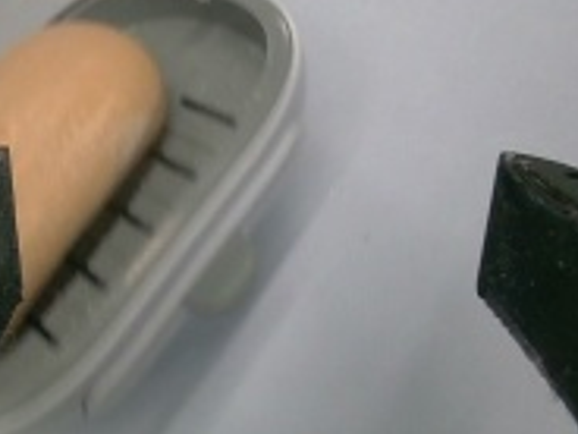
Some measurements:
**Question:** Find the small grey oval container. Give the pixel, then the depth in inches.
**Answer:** (240, 171), 7 inches

